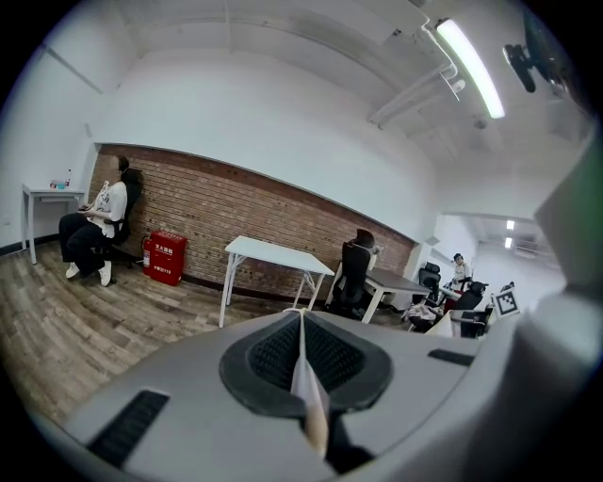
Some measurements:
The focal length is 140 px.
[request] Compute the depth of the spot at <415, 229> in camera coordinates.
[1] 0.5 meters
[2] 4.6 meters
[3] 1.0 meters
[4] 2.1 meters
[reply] 4
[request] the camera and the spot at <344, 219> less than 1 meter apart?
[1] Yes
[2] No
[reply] 2
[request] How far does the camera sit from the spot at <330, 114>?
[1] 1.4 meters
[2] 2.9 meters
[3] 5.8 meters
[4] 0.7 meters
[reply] 1
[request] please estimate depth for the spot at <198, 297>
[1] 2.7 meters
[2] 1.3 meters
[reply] 2
